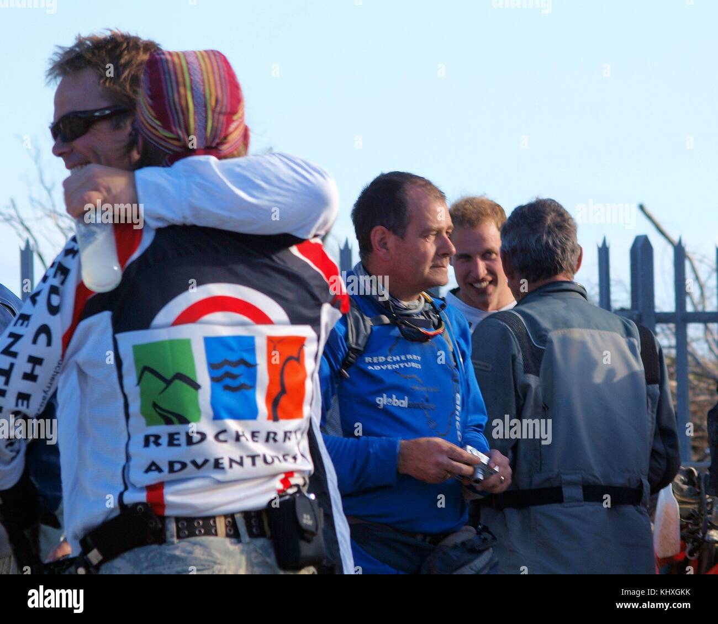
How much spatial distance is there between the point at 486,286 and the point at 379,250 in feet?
5.09

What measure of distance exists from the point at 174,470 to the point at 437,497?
138cm

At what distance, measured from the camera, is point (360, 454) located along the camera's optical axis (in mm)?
2865

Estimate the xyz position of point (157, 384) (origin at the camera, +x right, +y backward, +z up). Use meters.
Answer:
(-0.39, -1.81, -0.14)

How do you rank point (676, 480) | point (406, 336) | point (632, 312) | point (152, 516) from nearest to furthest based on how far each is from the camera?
point (152, 516) < point (406, 336) < point (676, 480) < point (632, 312)

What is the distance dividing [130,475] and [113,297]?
1.16 ft

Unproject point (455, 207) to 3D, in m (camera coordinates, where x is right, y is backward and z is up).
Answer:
(0.51, -4.85, 0.55)

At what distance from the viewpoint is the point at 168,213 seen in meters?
1.88

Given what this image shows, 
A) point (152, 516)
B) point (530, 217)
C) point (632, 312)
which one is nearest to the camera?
point (152, 516)

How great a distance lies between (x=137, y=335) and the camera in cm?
182

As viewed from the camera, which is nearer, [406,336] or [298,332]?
[298,332]

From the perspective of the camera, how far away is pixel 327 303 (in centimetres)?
212

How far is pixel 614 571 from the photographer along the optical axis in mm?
3262

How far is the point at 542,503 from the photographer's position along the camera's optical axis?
327 cm

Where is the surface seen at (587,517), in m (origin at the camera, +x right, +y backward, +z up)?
(0.81, -3.25, -0.72)

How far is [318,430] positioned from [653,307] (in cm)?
563

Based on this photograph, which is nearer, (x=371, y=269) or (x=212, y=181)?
(x=212, y=181)

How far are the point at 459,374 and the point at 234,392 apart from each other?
4.49 feet

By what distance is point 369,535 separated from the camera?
2.93m

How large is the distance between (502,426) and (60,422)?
5.97 feet

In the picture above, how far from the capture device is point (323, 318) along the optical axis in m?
2.12

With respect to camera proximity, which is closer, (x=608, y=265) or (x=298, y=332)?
(x=298, y=332)
